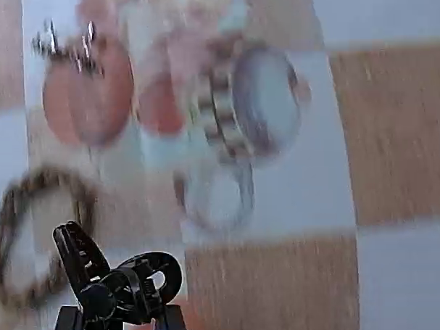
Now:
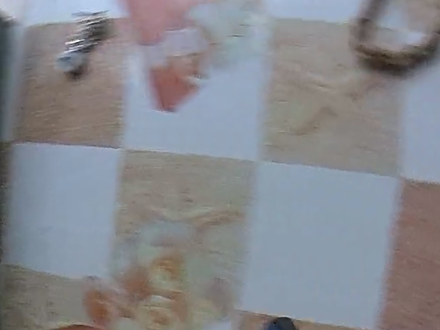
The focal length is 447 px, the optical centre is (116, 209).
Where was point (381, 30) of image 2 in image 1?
[12, 265]
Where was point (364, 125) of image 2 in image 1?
out of view
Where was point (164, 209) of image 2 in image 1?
out of view
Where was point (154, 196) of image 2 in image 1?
out of view
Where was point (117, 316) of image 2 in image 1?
out of view
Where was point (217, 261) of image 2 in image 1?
out of view
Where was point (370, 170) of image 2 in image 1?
out of view
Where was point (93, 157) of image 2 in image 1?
out of view
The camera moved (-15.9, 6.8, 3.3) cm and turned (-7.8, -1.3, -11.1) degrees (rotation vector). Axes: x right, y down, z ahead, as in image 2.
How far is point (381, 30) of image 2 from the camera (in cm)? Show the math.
Match in image 1: (12, 265)
Lens distortion: too large to triangulate
Depth by eye ≈ 16.2 cm
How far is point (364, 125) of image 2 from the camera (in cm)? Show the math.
Match in image 1: out of view, so can't triangulate
Depth by eye ≈ 16.8 cm
